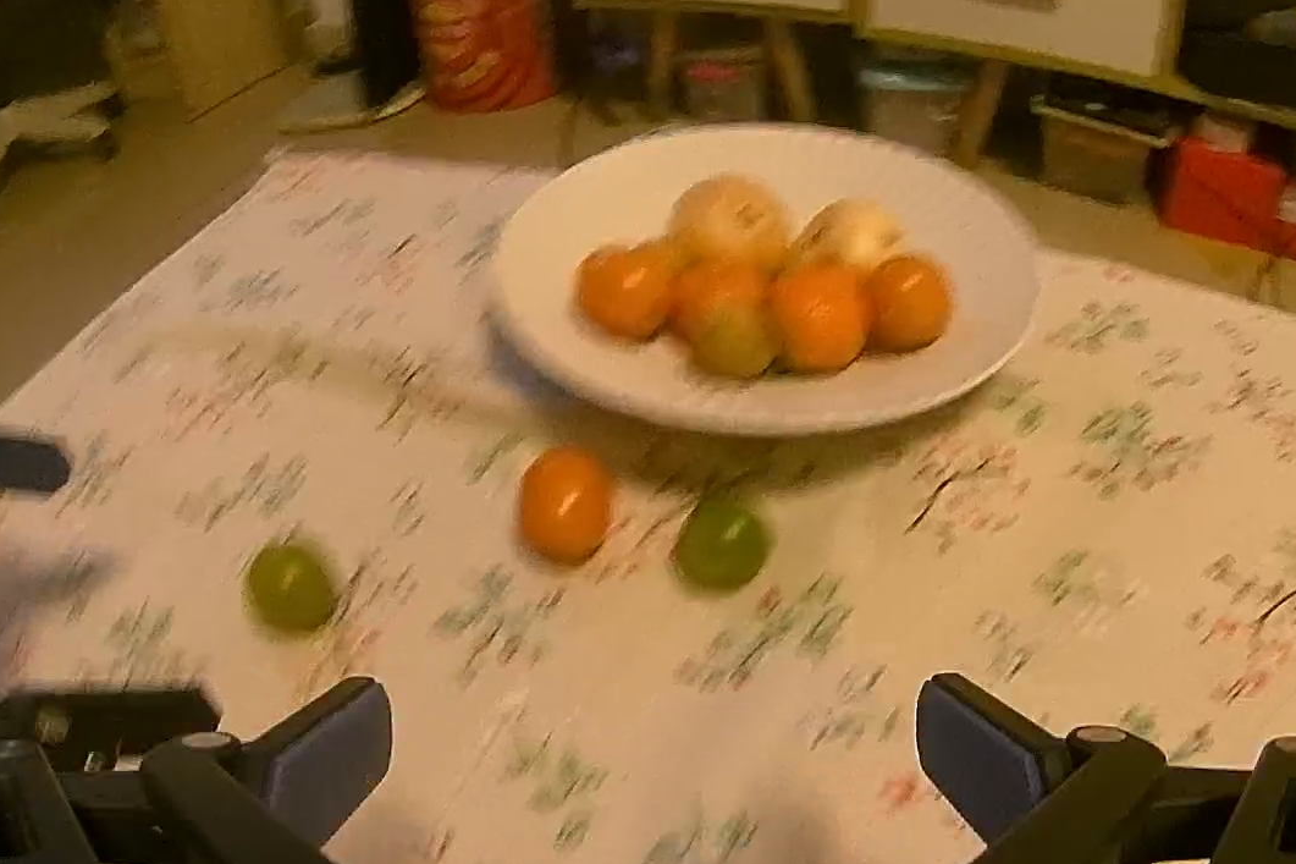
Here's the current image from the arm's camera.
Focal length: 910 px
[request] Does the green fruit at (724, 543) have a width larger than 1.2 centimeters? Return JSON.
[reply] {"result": true}
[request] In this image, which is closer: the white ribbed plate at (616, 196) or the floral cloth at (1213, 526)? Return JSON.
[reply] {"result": "floral cloth"}
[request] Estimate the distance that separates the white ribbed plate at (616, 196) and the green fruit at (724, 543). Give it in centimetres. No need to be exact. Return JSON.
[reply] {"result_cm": 19}
